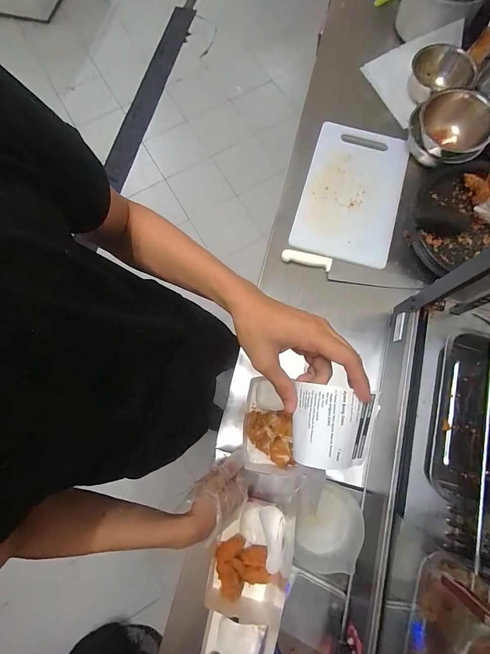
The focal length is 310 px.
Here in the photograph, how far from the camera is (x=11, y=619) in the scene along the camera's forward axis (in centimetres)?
125.9

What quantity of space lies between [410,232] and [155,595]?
1.625 m

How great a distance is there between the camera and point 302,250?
776 millimetres

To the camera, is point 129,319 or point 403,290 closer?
point 129,319

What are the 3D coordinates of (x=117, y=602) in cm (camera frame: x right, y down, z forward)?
(-52.9, 114.1, 127.7)

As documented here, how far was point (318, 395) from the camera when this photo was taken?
30.5 cm

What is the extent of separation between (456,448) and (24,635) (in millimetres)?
1754

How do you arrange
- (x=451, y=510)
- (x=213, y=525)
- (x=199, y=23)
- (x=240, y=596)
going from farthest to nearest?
(x=199, y=23) > (x=240, y=596) > (x=451, y=510) > (x=213, y=525)

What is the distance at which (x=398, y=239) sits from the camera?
0.776 metres

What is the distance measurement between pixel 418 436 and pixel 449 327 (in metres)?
0.223

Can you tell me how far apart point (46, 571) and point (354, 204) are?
1935mm

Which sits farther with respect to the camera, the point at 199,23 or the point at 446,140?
the point at 199,23

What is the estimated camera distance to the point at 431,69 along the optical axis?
873mm

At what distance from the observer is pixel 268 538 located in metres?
0.577

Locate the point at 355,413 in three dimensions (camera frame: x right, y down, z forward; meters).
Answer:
(0.110, 0.086, 0.306)

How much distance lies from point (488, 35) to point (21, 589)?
2.592 meters

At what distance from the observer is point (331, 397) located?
301 mm

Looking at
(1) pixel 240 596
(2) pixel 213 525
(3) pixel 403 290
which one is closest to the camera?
(2) pixel 213 525

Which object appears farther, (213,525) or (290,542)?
(290,542)

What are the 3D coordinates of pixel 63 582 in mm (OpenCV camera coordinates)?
(-795, 1116, 1342)

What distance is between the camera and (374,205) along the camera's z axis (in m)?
0.793

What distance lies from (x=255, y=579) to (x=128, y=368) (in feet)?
1.548

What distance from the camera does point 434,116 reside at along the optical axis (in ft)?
2.586
